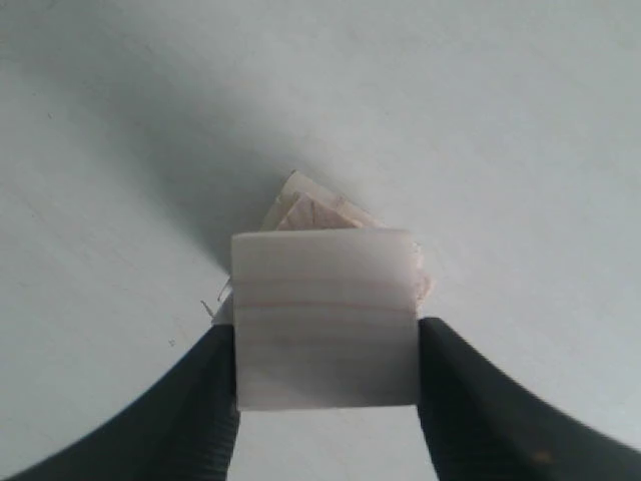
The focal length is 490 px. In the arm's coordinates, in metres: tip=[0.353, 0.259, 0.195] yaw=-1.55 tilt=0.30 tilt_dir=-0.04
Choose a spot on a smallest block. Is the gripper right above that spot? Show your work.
Smallest block: pixel (325, 310)
Where the gripper would land: (325, 359)
Offset right in the picture ≈ -0.001 m
Offset up in the picture ≈ 0.014 m
Picture right, in the arm's axes = (cos(yaw), sin(yaw)) = (cos(-1.55), sin(-1.55)) = (0.021, -1.000)
Picture up, in the arm's axes = (-sin(yaw), cos(yaw)) = (1.000, 0.021)
Move = offset right * picture right + offset up * picture up = -0.001 * (0.021, -1.000) + 0.014 * (1.000, 0.021) = (0.014, 0.001) m
Goal = tip + move = (0.353, 0.259) + (0.014, 0.001) = (0.367, 0.260) m
Distance to move = sqrt(0.014^2 + 0.001^2) = 0.014 m
Lined up (within 0.02 m)? 0.014 < 0.02, so yes
